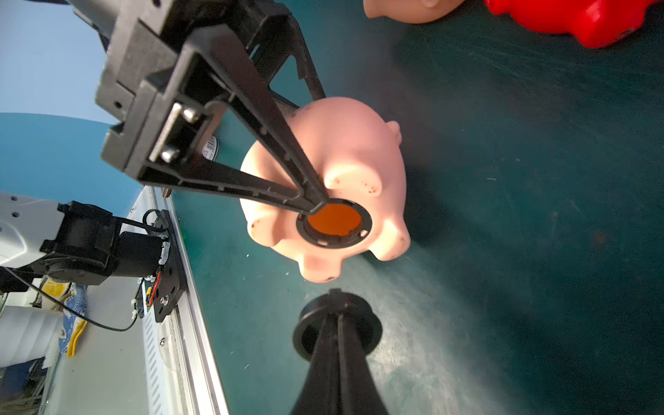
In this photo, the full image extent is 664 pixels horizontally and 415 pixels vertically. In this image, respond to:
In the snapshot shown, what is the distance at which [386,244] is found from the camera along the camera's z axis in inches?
5.88

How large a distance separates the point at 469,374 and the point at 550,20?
20.3 cm

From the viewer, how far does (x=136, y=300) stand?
404mm

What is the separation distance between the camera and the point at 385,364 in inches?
6.35

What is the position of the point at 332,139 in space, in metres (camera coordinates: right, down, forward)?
(0.001, -0.030, 0.129)

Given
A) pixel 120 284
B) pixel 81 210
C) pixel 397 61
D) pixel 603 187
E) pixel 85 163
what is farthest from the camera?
pixel 85 163

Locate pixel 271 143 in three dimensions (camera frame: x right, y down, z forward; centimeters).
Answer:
(-2.6, -2.3, 10.6)

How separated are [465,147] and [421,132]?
0.038m

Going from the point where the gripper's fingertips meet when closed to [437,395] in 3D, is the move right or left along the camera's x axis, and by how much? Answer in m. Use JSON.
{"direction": "right", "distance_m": 0.064}

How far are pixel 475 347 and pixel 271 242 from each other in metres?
0.134

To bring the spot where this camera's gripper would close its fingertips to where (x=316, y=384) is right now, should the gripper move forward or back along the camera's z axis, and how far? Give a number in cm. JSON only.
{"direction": "back", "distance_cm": 3.2}

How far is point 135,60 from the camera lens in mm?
90

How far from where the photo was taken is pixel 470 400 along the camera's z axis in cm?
13.1

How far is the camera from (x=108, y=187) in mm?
572

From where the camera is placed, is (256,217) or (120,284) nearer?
(256,217)

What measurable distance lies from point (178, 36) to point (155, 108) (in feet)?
0.111

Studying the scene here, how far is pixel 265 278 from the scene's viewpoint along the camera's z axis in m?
0.253

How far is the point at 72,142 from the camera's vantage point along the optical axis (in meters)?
0.498

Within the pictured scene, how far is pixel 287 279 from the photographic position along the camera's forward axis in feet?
0.770

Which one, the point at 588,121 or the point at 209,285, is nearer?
the point at 588,121

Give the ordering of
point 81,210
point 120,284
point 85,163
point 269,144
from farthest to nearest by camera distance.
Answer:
1. point 85,163
2. point 120,284
3. point 81,210
4. point 269,144

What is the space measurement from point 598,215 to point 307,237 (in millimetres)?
161

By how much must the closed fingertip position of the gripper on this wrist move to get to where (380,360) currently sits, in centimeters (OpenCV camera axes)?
(3.5, 5.6, 6.9)

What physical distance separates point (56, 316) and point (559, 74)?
1.104 m

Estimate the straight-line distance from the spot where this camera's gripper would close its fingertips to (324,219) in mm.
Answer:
62

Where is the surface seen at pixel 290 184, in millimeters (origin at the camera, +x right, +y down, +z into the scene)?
(-22, -7, 131)
